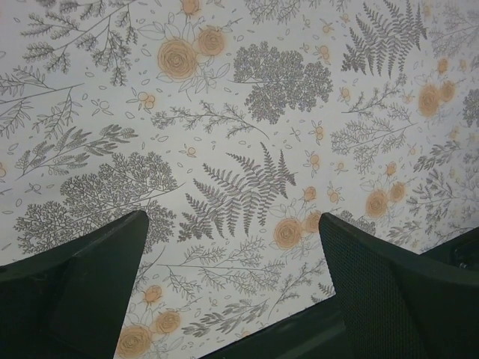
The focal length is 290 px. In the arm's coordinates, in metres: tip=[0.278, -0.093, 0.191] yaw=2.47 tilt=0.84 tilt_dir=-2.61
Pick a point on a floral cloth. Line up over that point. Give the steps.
Floral cloth: pixel (236, 120)
Where the gripper would land: (171, 182)
Error right in the picture: about 0.073 m
Error up in the picture: about 0.068 m
Picture right, in the arm's axes = (cos(yaw), sin(yaw)) = (cos(2.47), sin(2.47)) = (-0.783, 0.622)
Picture up, in the arm's axes = (-sin(yaw), cos(yaw)) = (-0.622, -0.783)
Move = error right * picture right + error up * picture up = 0.073 * (-0.783, 0.622) + 0.068 * (-0.622, -0.783) = (-0.099, -0.008) m
New position = tip + move = (0.278, -0.093) + (-0.099, -0.008) = (0.179, -0.101) m
Distance to move = sqrt((-0.099)^2 + (-0.008)^2) = 0.099 m
Already lined up (within 0.02 m)? 0.099 >= 0.02, so no
